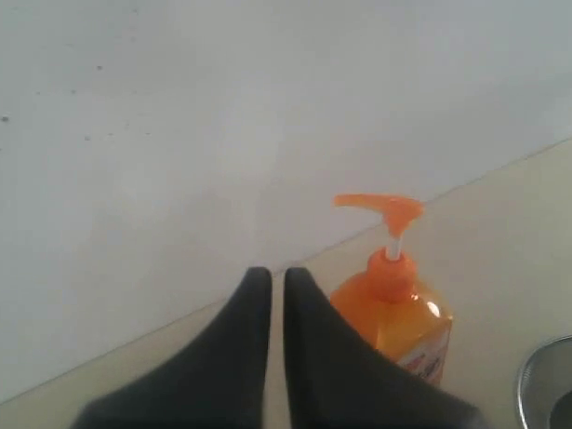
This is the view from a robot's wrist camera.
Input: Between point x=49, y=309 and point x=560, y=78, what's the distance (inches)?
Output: Roughly 34.7 in.
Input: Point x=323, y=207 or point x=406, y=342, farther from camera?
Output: Point x=323, y=207.
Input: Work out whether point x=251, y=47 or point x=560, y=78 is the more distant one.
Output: Point x=560, y=78.
